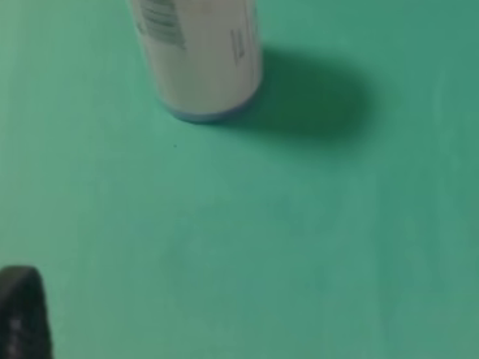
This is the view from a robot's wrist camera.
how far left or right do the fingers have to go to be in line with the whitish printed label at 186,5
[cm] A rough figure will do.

left: 7

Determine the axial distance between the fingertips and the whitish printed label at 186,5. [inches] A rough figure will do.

10

